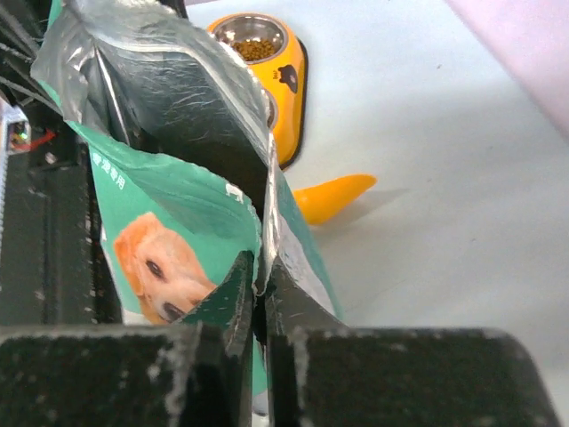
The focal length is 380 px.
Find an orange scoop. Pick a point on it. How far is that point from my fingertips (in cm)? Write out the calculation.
Where the fingertips would meet: pixel (260, 259), depth ≈ 14.9 cm
Orange scoop: pixel (323, 199), depth ≈ 48.6 cm
Ahead = object depth − fingertip depth = 48.6 − 14.9 = 33.7 cm
Right of the fingertips ≈ 7.8 cm
Down from the fingertips ≈ -3.7 cm
Distance = √(ahead² + right² + down²) = √(33.7² + 7.8² + (-3.7)²) = 34.8 cm
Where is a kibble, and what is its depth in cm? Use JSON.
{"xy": [254, 49], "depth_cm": 67.0}
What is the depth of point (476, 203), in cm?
54.4
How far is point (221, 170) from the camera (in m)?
0.18
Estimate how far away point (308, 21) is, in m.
0.75
